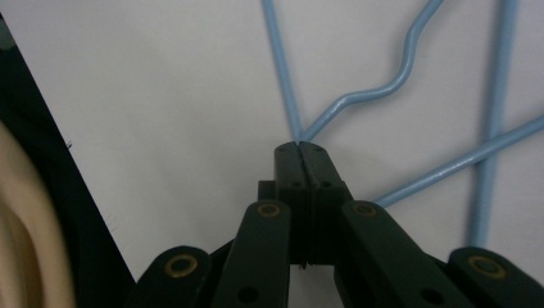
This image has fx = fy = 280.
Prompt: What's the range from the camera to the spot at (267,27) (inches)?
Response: Roughly 5.1 inches from the viewpoint.

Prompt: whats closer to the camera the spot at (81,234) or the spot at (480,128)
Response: That's the spot at (480,128).

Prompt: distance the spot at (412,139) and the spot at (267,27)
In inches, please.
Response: That's roughly 3.2 inches.

